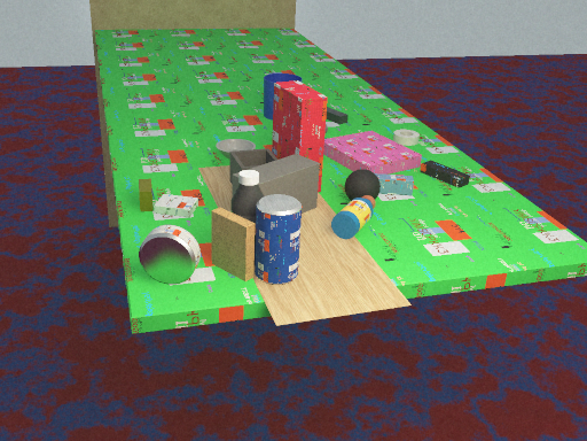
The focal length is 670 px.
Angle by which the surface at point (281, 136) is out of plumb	0 deg
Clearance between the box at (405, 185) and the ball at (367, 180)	2.0 centimeters
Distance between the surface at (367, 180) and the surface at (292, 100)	20.2 centimeters
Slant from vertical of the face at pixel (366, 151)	90 deg
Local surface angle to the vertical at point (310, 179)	0 deg
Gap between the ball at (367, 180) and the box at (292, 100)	5.3 centimeters
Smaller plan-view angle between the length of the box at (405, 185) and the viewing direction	88 deg
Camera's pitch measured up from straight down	63 deg
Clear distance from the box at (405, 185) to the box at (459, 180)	9.0 centimeters
